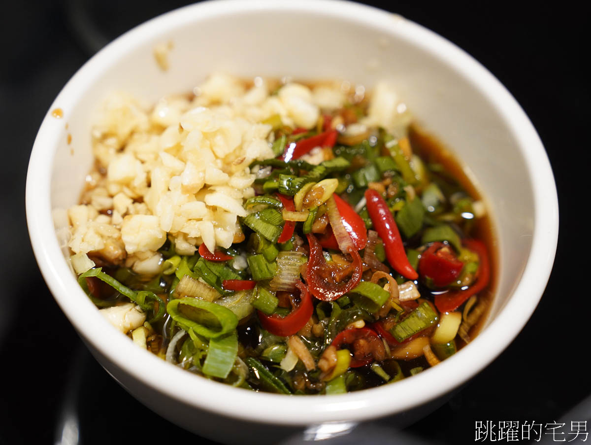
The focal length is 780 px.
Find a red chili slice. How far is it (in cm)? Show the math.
Position in the image: (389, 233)
Edge pixels: (369, 188), (409, 279)
Span in the image = sqrt((409 - 369)^2 + (279 - 188)^2) = 99 px
True span: about 1.9 cm
Depth = focal length * true span / span in the image = 780 * 1.9 / 99 = 15.0 cm
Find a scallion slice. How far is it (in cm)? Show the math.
Position in the image: (132, 294)
Edge pixels: (80, 275), (164, 309)
Span in the image = sqrt((164 - 80)^2 + (309 - 275)^2) = 91 px
True span: about 1.6 cm
Depth = focal length * true span / span in the image = 780 * 1.6 / 91 = 13.7 cm
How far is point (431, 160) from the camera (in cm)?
17.4
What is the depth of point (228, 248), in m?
0.14
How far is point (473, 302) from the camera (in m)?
0.15
